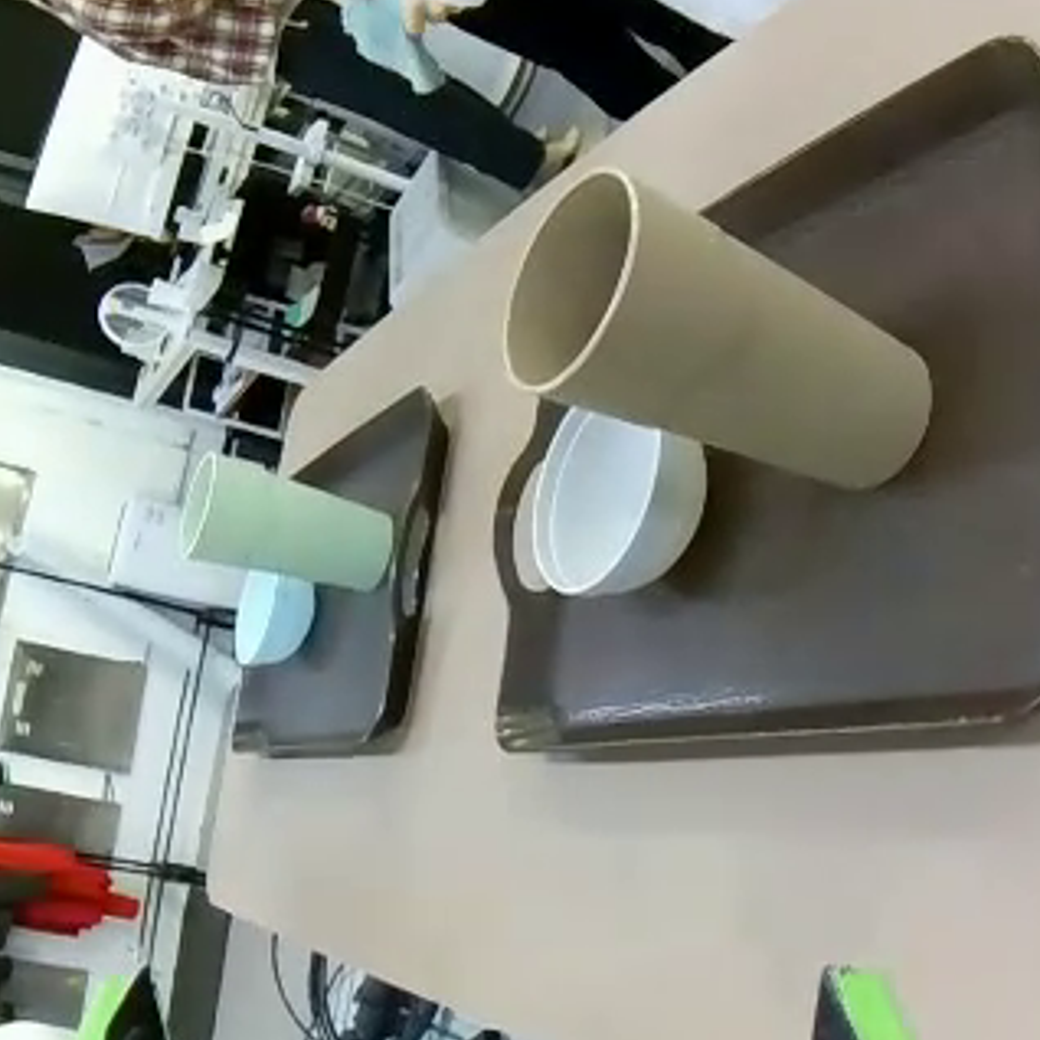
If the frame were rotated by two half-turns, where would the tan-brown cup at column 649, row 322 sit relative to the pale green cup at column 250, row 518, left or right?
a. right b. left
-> a.
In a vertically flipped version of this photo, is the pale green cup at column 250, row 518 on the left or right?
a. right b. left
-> b.
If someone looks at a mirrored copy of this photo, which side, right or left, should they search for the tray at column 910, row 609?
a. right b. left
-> b.
